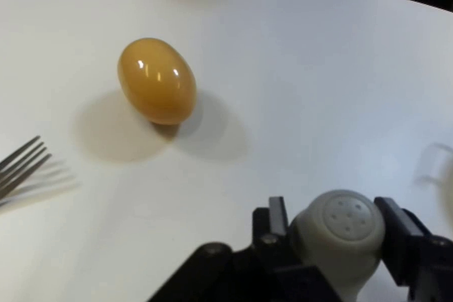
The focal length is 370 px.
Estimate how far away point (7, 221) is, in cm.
19.8
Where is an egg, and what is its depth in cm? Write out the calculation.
Pixel: (153, 71)
Edge pixels: (126, 46), (188, 116)
Apparent span = √((188 - 126)² + (116 - 46)²) = 94 px
True span ≈ 5.6 cm
Distance from the camera = focal length × true span / apparent span = 370 × 5.6 / 94 = 22.0 cm
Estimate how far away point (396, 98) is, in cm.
27.7
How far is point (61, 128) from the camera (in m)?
0.23
